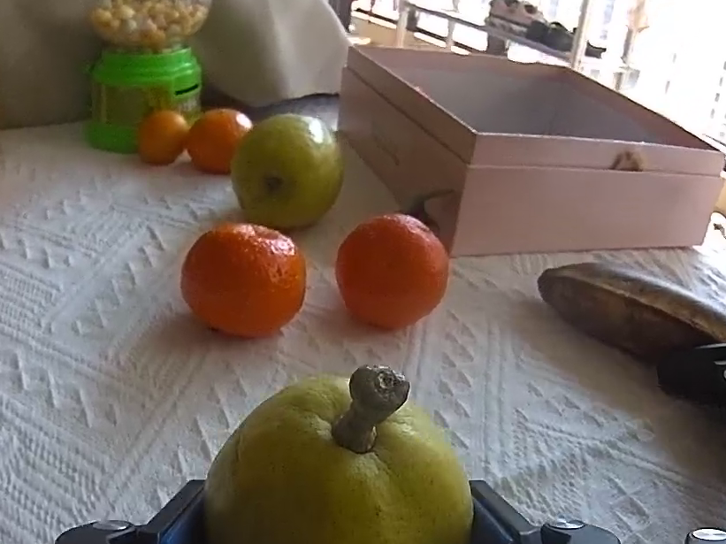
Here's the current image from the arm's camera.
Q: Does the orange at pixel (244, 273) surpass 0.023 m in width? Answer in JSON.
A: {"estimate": true}
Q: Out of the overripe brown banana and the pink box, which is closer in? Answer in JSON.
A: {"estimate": "overripe brown banana"}
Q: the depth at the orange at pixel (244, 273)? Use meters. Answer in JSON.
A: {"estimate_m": 0.240}
